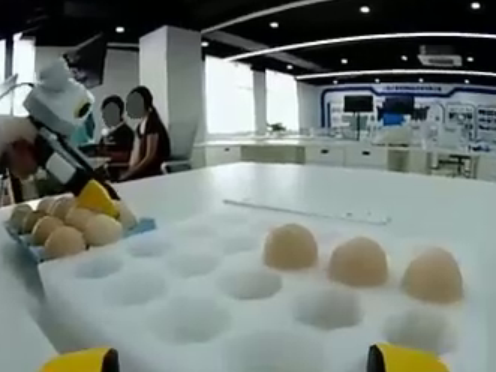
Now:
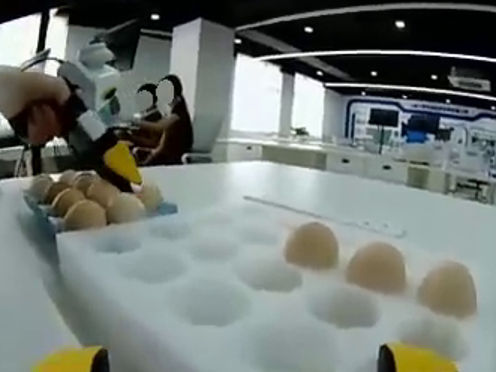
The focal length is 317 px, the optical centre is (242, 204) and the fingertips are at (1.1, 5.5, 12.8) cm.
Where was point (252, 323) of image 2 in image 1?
[235, 335]
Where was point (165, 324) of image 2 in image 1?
[149, 346]
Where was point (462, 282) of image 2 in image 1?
[447, 268]
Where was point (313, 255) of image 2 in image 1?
[292, 258]
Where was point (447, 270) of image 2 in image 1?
[430, 258]
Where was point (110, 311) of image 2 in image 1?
[93, 337]
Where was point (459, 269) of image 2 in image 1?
[442, 255]
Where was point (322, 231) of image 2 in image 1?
[299, 232]
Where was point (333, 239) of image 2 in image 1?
[311, 239]
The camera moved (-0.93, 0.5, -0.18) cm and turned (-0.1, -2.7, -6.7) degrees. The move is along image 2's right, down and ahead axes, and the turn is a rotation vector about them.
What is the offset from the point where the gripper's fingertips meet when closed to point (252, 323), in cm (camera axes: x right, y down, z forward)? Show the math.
Match in image 1: (235, 335)
Lens distortion: too large to triangulate
Estimated depth: about 15.0 cm
Right of the camera: about 0.5 cm
Down from the camera: about 5.9 cm
From the fingertips = (right, down, depth) - fingertips = (0.5, 5.9, 15.0) - (1.1, 5.5, 12.8) = (-0.6, 0.4, 2.2) cm
Between the fingers? no
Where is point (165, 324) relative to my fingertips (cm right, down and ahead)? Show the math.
Match in image 1: (149, 346)
Lens distortion: too large to triangulate
Estimated depth: about 14.3 cm
Right of the camera: about -3.7 cm
Down from the camera: about 5.9 cm
From the fingertips = (right, down, depth) - fingertips = (-3.7, 5.9, 14.3) - (1.1, 5.5, 12.8) = (-4.8, 0.4, 1.5) cm
Between the fingers? no
